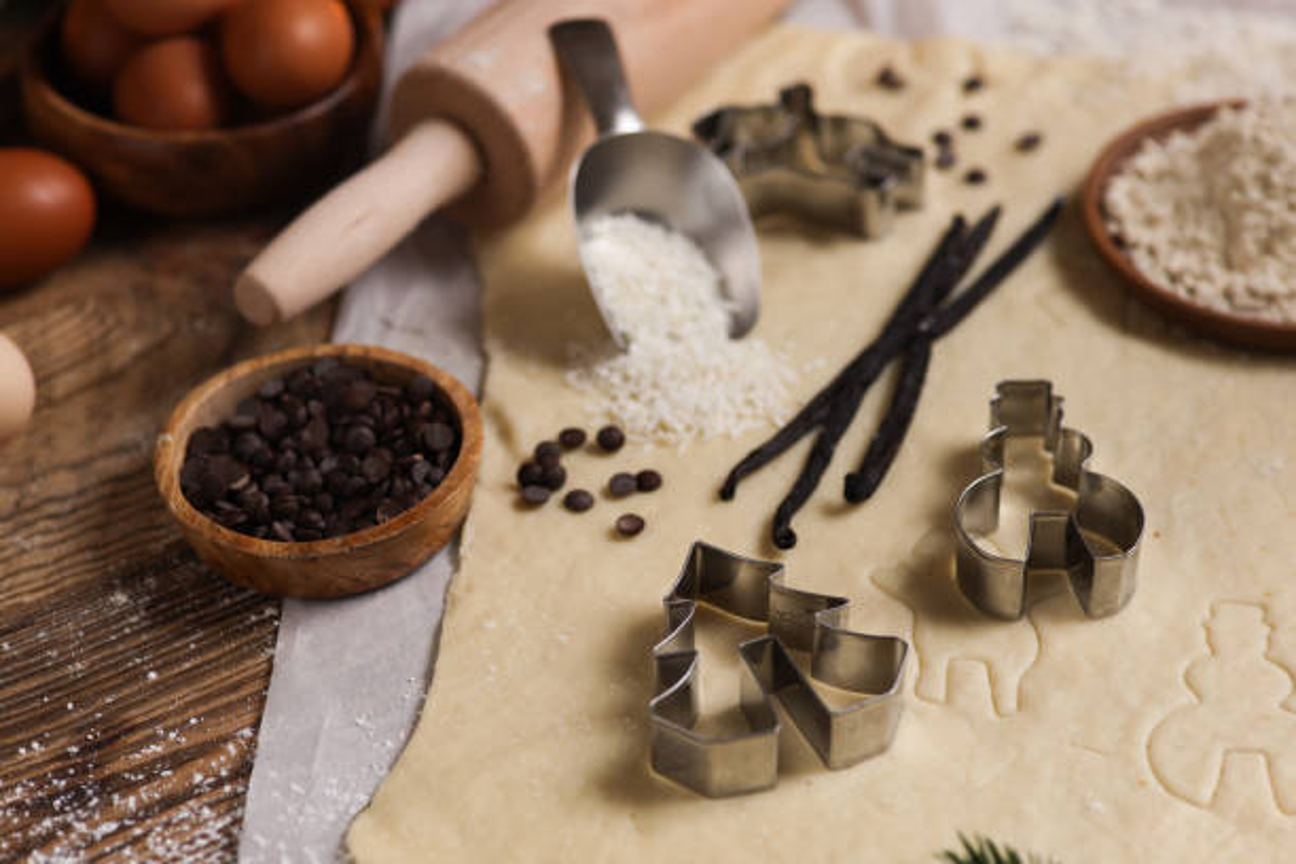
How wide does the vanilla bean pod at x=877, y=365 measure in m? Reply in plain English.

My estimate is 0.006 metres.

How wide do my fingers need to spread to hold the wooden bowl at x=344, y=549 in m? Reply in plain English.

Around 0.085 metres, I'd say.

What's the z-distance of the vanilla bean pod at x=877, y=365 from the camera in m? Reply in plain English.

Roughly 0.596 metres from the viewpoint.

Distance of the wooden bowl at x=344, y=549 from the lens in m? Reply in plain English.

Roughly 0.521 metres.

How long is the dark chocolate chip pile at x=320, y=454, as best you can tell in m? Reply in plain English.

Somewhere around 0.079 metres.

Please report the distance between the lens and the dark chocolate chip pile at x=320, y=454. [m] Reply in plain English.

It's 0.552 metres away.

If you measured straight from the dark chocolate chip pile at x=320, y=454 to the vanilla bean pod at x=877, y=365 with a ruler, what would you get in m? Reply in plain English.

~0.170 metres

